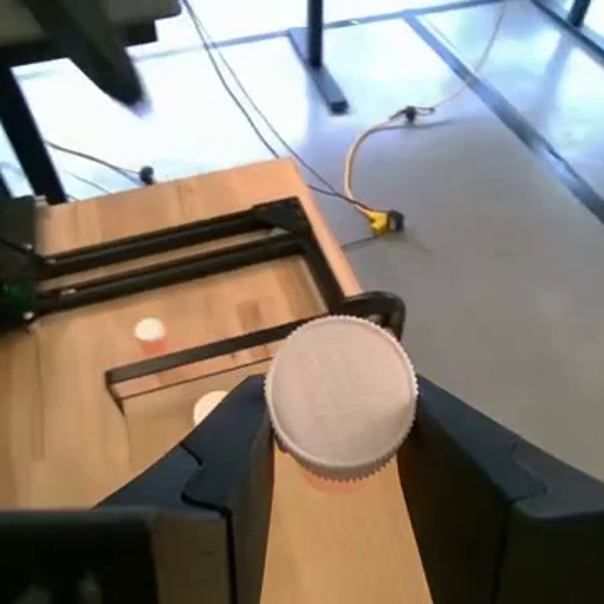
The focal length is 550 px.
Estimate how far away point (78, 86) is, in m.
2.49
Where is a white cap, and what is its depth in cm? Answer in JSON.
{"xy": [339, 385], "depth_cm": 9.0}
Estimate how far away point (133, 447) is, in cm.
49.6
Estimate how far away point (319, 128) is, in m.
2.26
